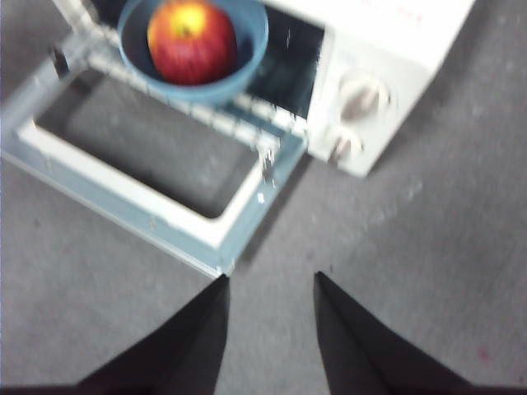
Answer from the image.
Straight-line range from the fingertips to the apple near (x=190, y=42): 24 centimetres.
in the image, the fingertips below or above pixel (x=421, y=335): Above.
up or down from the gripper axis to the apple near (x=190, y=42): Up.
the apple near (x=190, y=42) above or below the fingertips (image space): Above.
